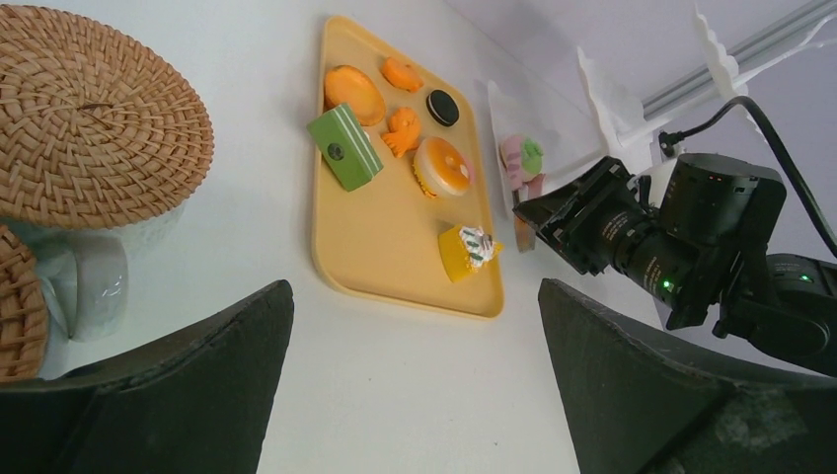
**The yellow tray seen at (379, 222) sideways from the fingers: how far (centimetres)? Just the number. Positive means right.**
-3.5

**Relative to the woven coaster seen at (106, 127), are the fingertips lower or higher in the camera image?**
lower

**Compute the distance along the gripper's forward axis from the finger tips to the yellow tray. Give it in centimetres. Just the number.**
17.3

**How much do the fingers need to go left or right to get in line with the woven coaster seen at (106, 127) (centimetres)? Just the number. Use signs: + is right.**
-12.5

